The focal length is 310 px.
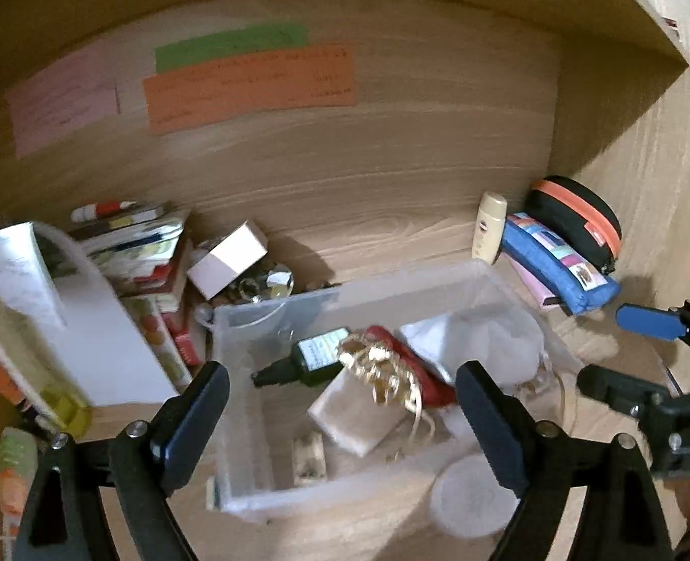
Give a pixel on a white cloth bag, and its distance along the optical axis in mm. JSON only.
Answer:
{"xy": [494, 343], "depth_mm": 174}

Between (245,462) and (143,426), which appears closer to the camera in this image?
(143,426)

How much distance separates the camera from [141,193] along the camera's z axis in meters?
0.258

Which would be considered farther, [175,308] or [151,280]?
[175,308]

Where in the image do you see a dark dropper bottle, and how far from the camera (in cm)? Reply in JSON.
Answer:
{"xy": [312, 358], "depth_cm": 24.1}

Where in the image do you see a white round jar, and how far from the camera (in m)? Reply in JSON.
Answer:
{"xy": [469, 500], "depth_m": 0.153}

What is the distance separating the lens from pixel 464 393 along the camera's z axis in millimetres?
100

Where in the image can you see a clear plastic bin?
(282, 312)

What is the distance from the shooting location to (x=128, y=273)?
0.601 feet

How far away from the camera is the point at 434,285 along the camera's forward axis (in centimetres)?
29.0

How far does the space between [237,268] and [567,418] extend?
1.096 ft

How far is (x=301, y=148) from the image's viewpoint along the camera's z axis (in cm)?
29.2

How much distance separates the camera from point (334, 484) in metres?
0.133

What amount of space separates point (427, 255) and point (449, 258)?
0.036m

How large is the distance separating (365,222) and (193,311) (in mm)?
215

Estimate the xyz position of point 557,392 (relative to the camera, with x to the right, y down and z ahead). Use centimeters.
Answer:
(14.4, 7.6, 16.5)

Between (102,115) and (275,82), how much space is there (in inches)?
6.93

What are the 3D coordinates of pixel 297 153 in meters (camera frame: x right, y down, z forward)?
(-0.048, -0.128, 0.293)

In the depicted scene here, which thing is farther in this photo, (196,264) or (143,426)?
(196,264)

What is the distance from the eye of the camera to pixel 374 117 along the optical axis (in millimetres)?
293

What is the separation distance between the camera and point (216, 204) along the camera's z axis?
295 mm
